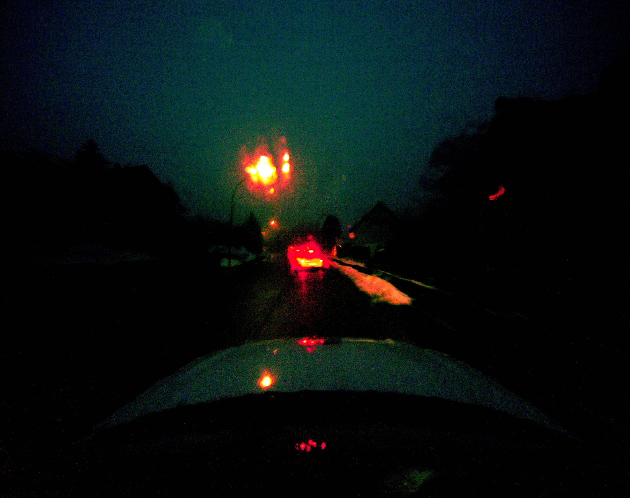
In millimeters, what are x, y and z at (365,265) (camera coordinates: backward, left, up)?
(-18136, -3537, -1385)

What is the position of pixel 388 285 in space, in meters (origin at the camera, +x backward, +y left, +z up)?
(-7.43, -2.17, -1.18)

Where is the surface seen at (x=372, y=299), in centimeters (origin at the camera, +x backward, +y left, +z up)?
(-713, -160, -154)

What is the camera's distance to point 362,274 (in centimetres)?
1139

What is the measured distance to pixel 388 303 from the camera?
662cm

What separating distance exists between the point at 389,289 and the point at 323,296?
2.04 metres

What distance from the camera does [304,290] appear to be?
874 cm

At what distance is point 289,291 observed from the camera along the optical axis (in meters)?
8.55

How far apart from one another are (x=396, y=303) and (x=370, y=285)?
6.79ft

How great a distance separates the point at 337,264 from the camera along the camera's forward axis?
763 inches

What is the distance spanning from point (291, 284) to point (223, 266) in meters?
9.89

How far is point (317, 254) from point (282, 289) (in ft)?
24.6

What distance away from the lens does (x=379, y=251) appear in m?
15.0

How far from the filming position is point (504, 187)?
1196cm

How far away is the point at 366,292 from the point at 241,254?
2371 cm

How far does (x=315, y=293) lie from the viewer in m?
8.03

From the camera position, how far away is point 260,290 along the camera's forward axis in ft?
28.1
